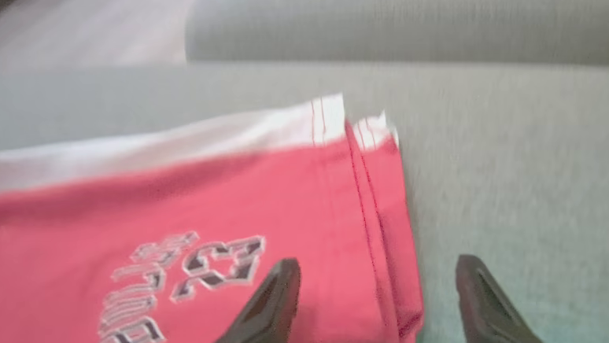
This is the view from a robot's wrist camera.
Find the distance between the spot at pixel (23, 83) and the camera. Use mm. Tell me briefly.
Looks like 413 mm.
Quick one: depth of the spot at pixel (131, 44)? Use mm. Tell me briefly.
Approximately 1423 mm.
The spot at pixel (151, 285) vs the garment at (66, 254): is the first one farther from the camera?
Nope
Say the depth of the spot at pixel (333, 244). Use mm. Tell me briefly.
Its depth is about 142 mm.
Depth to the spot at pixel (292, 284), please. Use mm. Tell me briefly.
It's 100 mm away.
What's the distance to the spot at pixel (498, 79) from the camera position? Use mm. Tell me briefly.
Roughly 232 mm.
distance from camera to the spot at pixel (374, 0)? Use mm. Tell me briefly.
I'd estimate 424 mm.
